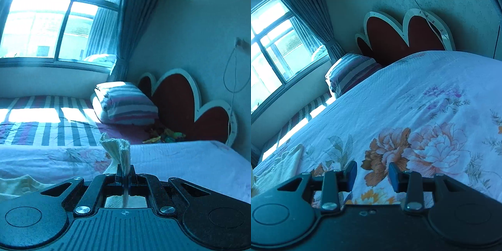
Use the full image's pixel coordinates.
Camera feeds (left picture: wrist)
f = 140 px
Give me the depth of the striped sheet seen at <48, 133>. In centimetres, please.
85.1
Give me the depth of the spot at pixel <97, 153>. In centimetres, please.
35.0
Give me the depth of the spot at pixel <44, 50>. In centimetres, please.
138.7
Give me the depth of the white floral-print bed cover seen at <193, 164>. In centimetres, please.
40.0
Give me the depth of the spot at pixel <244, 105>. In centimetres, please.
78.7
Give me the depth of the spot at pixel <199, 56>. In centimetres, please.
111.9
